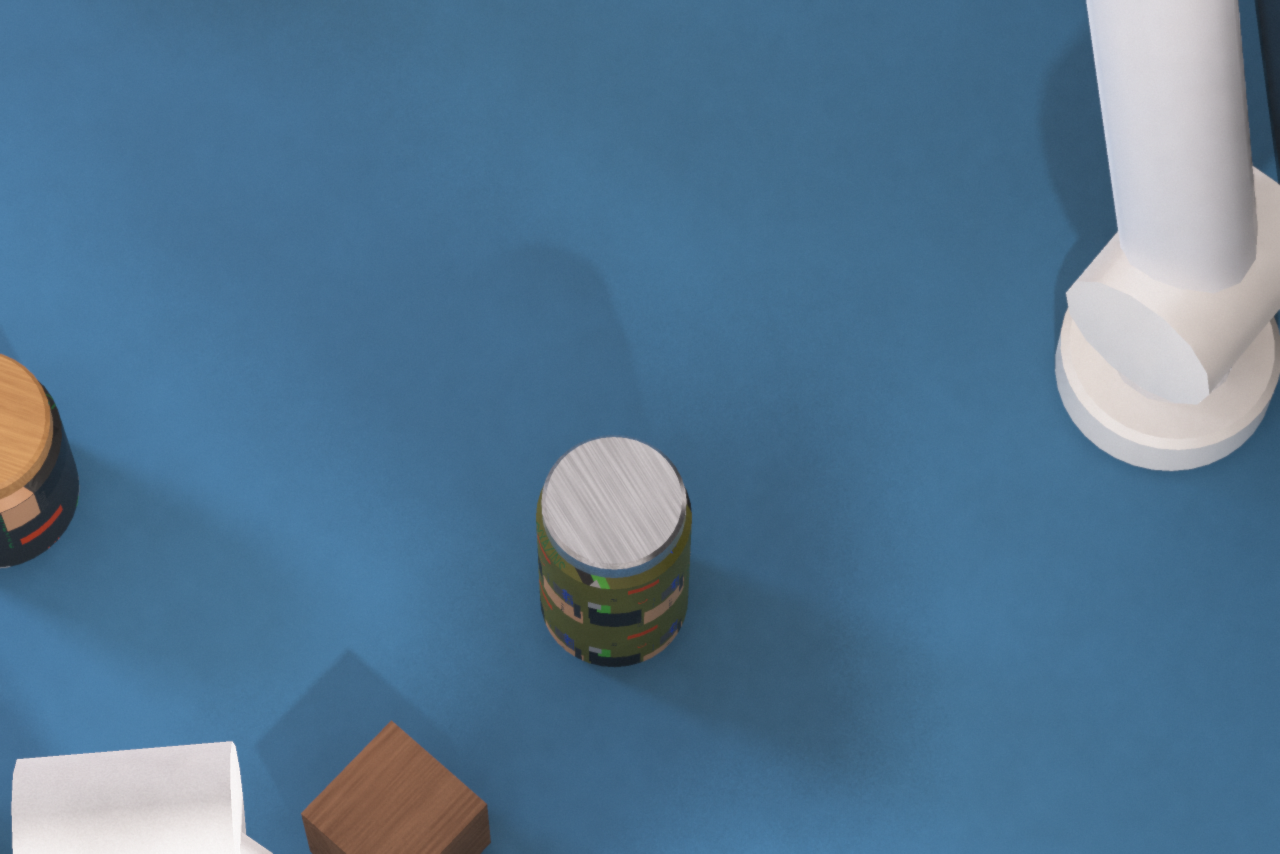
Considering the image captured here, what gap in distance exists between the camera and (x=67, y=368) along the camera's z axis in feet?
6.620

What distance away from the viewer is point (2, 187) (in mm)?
2056

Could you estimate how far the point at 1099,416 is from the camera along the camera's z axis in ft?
6.481

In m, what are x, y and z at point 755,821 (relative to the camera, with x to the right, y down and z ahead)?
(0.055, 0.187, 1.929)

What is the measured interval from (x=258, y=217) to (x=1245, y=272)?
19.85 inches

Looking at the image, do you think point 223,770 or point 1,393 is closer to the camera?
point 223,770

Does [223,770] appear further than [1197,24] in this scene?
No

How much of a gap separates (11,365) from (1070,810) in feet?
1.784

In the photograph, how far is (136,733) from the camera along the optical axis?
1944 millimetres

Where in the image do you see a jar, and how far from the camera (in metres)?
(614, 550), 1.840 metres

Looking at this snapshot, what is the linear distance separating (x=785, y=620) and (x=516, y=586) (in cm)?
13.2

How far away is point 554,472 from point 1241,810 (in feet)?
1.218

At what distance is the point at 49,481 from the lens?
192.0 cm

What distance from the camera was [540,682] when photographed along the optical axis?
1955 mm

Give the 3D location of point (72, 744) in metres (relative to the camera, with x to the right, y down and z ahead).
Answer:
(-0.271, 0.152, 1.942)

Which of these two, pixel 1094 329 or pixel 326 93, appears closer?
pixel 1094 329

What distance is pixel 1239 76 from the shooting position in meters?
1.759

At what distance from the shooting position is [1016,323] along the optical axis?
2030 millimetres
